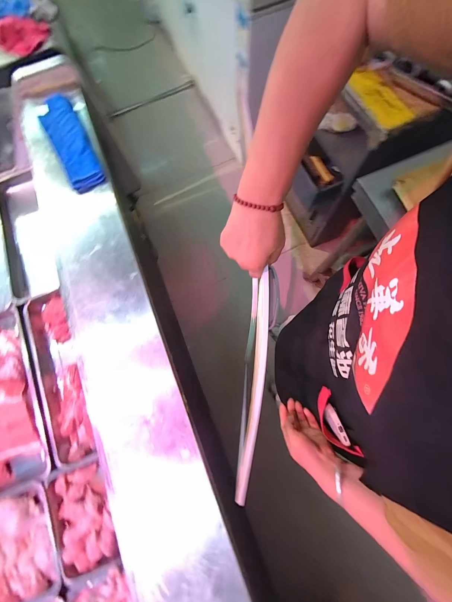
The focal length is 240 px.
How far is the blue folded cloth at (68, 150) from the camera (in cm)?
72.2
